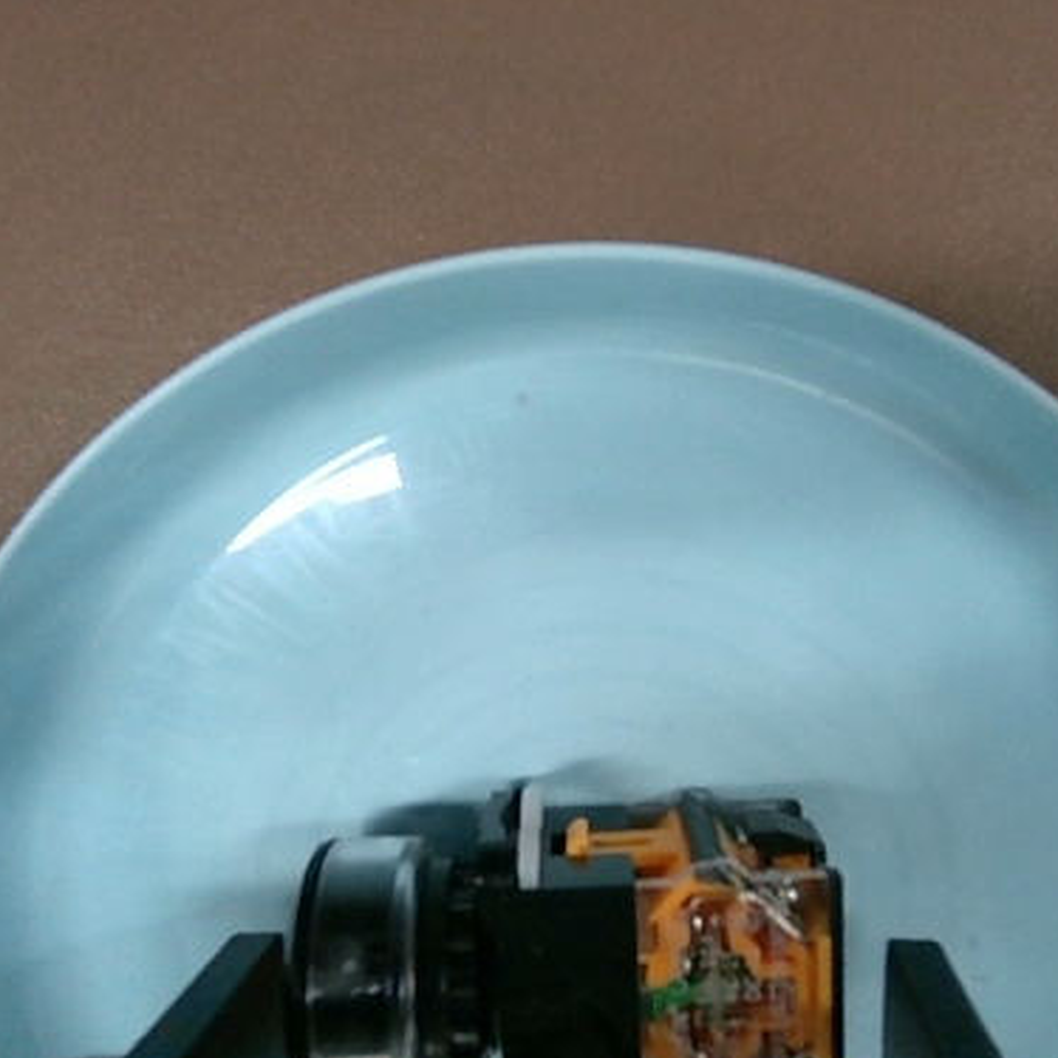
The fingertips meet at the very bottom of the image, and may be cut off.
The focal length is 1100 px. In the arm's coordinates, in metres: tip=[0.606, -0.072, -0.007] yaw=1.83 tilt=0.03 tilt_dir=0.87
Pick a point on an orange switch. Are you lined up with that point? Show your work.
Orange switch: pixel (589, 988)
Where the gripper would land: (585, 1006)
Offset right in the image: about 0.003 m
Offset up in the image: about 0.019 m
Image right, in the arm's axes = (cos(yaw), sin(yaw)) = (cos(1.83), sin(1.83)) = (-0.256, 0.967)
Image up, in the arm's axes = (-sin(yaw), cos(yaw)) = (-0.967, -0.256)
Move = offset right * image right + offset up * image up = 0.003 * (-0.256, 0.967) + 0.019 * (-0.967, -0.256) = (-0.019, -0.002) m
Goal = tip + move = (0.606, -0.072) + (-0.019, -0.002) = (0.587, -0.074) m
Length of the move = sqrt((-0.019)^2 + (-0.002)^2) = 0.019 m
Lined up (within 0.02 m)? 0.019 < 0.02, so yes
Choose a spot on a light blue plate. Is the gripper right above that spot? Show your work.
Light blue plate: pixel (589, 468)
Where the gripper would land: (585, 1006)
Offset right in the image: about 0.004 m
Offset up in the image: about 0.080 m
Image right, in the arm's axes = (cos(yaw), sin(yaw)) = (cos(1.83), sin(1.83)) = (-0.256, 0.967)
Image up, in the arm's axes = (-sin(yaw), cos(yaw)) = (-0.967, -0.256)
Move = offset right * image right + offset up * image up = 0.004 * (-0.256, 0.967) + 0.080 * (-0.967, -0.256) = (-0.078, -0.017) m
Goal = tip + move = (0.606, -0.072) + (-0.078, -0.017) = (0.528, -0.089) m
Length of the move = sqrt((-0.078)^2 + (-0.017)^2) = 0.080 m
Lined up (within 0.02 m)? 0.080 >= 0.02, so no
